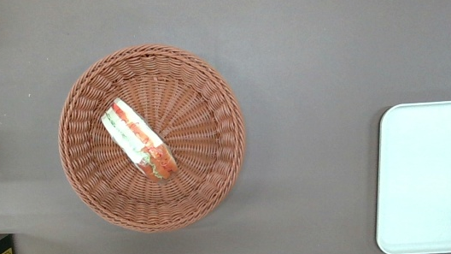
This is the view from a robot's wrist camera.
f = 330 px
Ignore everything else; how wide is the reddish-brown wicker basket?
29.1 centimeters
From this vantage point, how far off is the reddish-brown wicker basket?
55.1 centimeters
